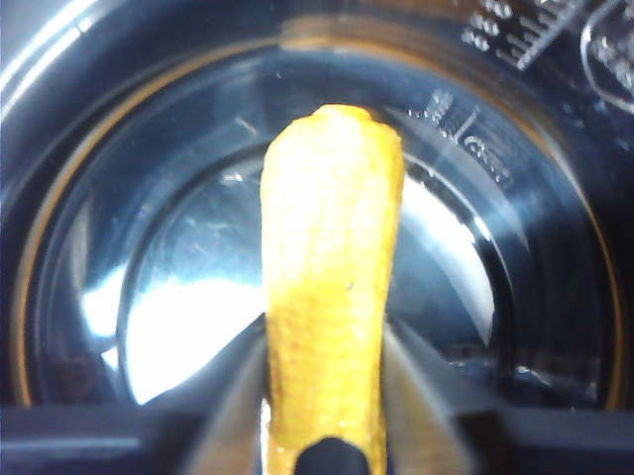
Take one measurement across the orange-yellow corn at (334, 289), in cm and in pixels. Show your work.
Real size ≈ 3.1 cm
Opposite edges: (264, 289), (388, 289)
Apparent size = 388 − 264 = 124 px
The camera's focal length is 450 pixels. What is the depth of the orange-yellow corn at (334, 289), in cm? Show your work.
Depth = focal length × real size ÷ apparent size = 450 × 3.1 ÷ 124 = 11.2 cm
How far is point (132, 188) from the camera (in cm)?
15.4
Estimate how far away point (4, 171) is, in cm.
12.1
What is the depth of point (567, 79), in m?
0.113
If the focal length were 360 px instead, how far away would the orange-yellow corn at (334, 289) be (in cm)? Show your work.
Depth = focal length × real size ÷ apparent size = 360 × 3.1 ÷ 124 = 9.0 cm
